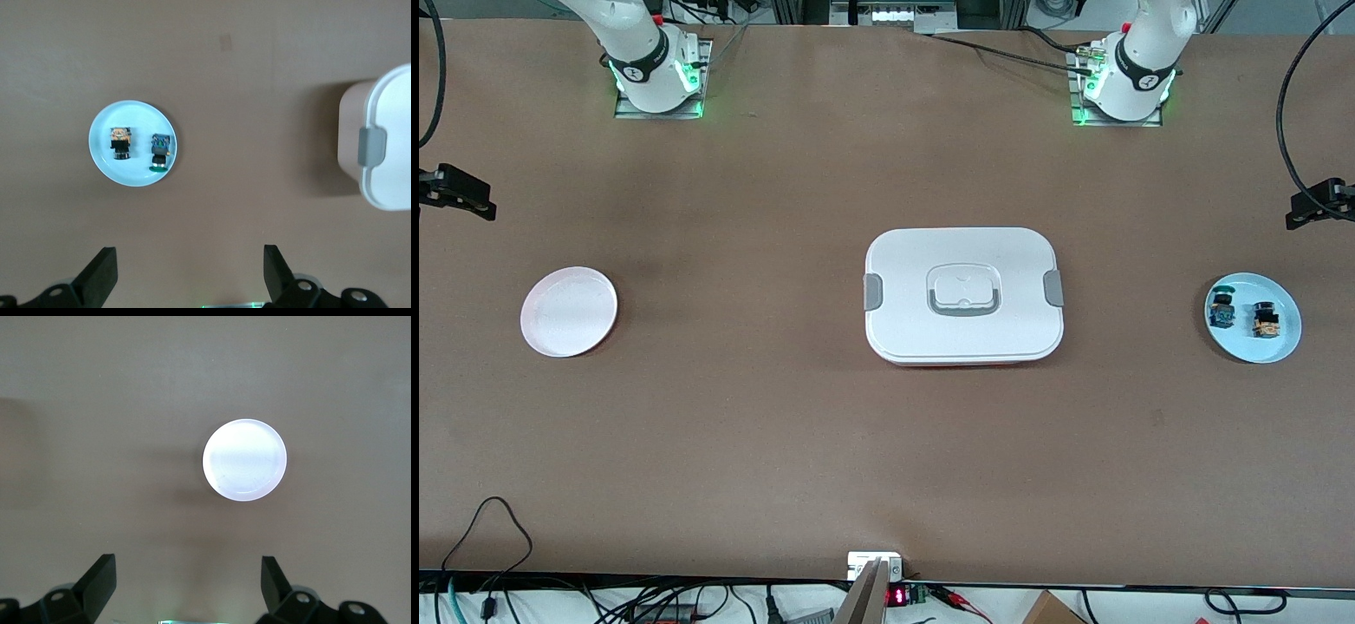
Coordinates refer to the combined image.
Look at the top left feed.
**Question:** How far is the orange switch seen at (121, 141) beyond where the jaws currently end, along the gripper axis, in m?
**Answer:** Approximately 0.354 m.

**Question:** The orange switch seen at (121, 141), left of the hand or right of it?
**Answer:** Left.

